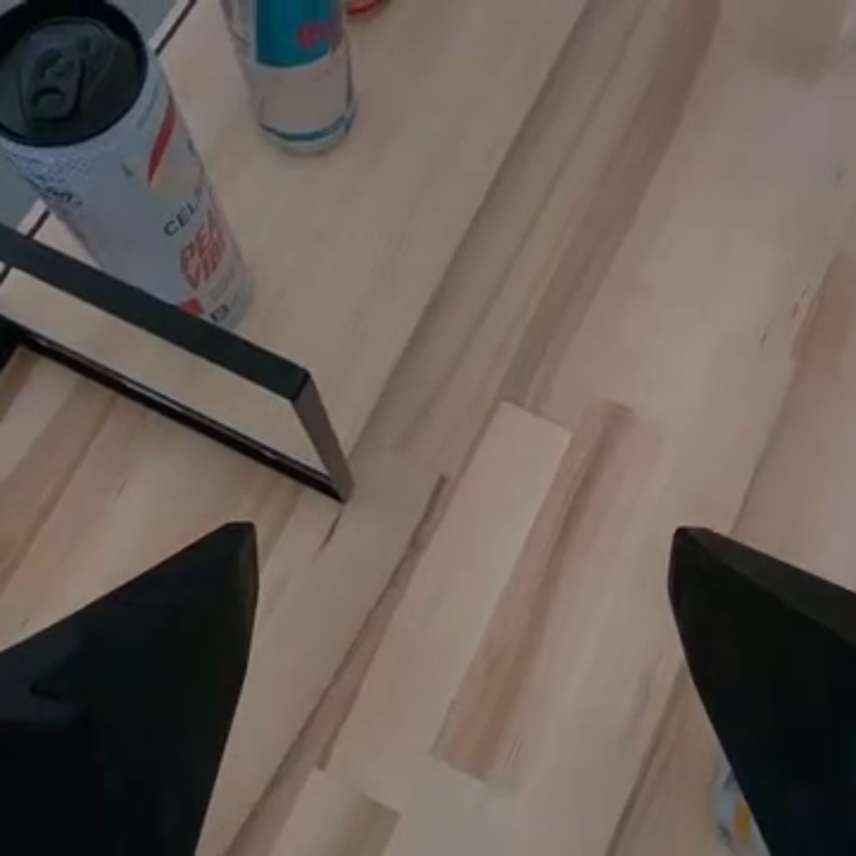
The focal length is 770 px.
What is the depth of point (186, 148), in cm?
26.4
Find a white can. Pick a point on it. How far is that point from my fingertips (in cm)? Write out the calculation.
Where the fingertips would meet: at (485, 570), depth ≈ 11.0 cm
White can: at (112, 155), depth ≈ 23.5 cm
Forward = object depth - fingertip depth = 23.5 - 11.0 = 12.5 cm
Right of the fingertips ≈ -10.2 cm
Down from the fingertips ≈ -10.5 cm
Straight-line distance = √(forward² + right² + down²) = √(12.5² + (-10.2)² + (-10.5)²) = 19.2 cm
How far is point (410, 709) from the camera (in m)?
0.37
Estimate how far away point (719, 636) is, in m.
0.10
